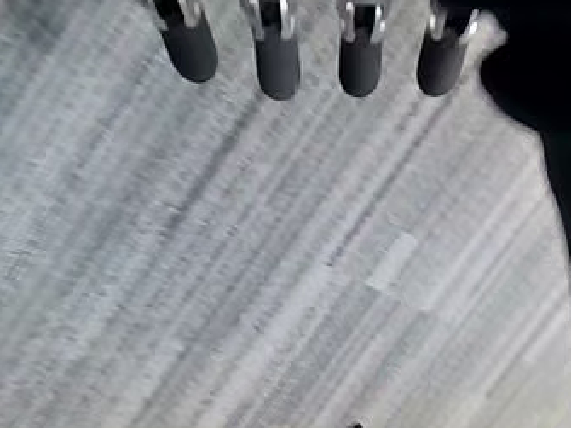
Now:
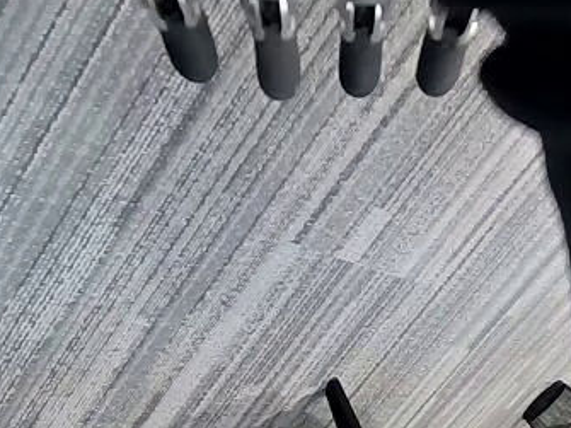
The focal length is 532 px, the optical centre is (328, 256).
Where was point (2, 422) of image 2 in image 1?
out of view
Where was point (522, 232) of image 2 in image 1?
[537, 269]
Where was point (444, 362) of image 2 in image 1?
[463, 410]
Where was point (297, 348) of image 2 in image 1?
[323, 385]
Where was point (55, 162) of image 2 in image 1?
[113, 163]
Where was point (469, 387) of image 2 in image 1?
out of view
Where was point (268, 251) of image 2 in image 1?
[302, 273]
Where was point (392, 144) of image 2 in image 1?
[423, 166]
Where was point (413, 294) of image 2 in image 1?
[435, 330]
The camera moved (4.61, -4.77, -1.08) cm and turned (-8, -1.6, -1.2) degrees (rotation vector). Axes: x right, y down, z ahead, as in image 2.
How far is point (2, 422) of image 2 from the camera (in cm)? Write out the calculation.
Same point in image 1: out of view, so can't triangulate
Estimated depth ≈ 43.3 cm
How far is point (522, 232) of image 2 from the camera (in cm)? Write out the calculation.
Same point in image 1: (537, 269)
Lens distortion: small
Corrected for the turn = (537, 269) rotated by (8, 1.6, 1.2) degrees = (556, 199)
Disparity in x = 556 - 522 = 34 px
Pixels from centre = 556 - 328 = 228 px
Depth = (focal length · move right - pixels from centre · move ahead) / disparity = (532 · 4.61 - 228 · (-1.08)) / 34 = (2452.52 - (-246.24)) / 34 = 2698.76 / 34 = 79.4 cm
